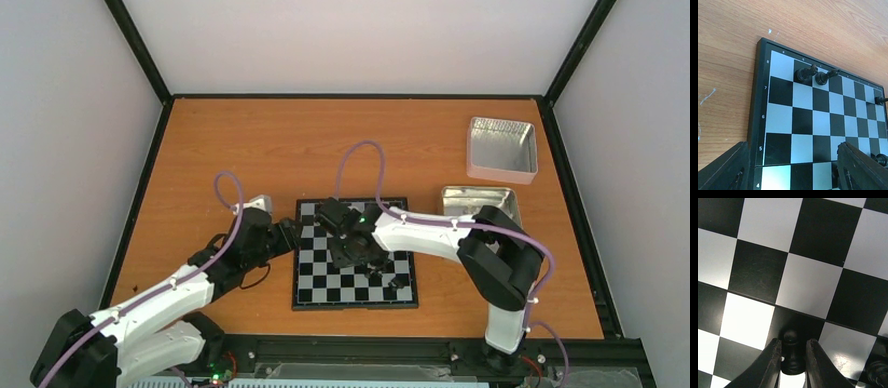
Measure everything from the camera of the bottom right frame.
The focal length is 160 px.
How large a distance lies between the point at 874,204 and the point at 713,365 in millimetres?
141

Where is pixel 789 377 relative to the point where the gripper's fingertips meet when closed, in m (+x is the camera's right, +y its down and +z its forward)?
(-0.004, 0.024, 0.007)

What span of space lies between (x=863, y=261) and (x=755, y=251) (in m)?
0.06

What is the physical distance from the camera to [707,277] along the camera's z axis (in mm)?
97

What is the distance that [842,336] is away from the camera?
93mm

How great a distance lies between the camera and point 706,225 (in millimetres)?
91

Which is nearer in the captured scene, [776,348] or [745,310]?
[776,348]

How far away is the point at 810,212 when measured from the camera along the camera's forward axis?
82 mm

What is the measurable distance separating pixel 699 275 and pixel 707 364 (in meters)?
0.06

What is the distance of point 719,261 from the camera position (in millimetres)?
94

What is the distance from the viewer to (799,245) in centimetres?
8.6

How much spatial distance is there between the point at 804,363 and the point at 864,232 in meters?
0.08

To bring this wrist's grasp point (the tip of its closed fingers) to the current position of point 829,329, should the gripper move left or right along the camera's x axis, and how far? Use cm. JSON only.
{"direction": "right", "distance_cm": 2.0}

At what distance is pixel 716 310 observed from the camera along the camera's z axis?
101mm

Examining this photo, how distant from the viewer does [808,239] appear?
0.279ft

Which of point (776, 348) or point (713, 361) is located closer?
point (776, 348)

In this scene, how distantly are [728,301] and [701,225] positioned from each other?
4.8 centimetres

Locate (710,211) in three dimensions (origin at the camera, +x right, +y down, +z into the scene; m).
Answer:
(-0.048, -0.047, 0.089)

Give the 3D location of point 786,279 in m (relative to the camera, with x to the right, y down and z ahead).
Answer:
(-0.004, -0.008, 0.091)

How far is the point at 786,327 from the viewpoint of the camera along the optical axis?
0.10 metres

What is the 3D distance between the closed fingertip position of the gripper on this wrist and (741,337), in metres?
0.04

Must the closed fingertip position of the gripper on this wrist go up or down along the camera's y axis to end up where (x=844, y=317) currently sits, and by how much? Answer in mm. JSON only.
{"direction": "up", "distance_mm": 18}

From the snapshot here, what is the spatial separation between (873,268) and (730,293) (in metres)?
0.09

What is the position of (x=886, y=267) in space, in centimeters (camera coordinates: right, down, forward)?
(5.1, -1.4, 8.3)
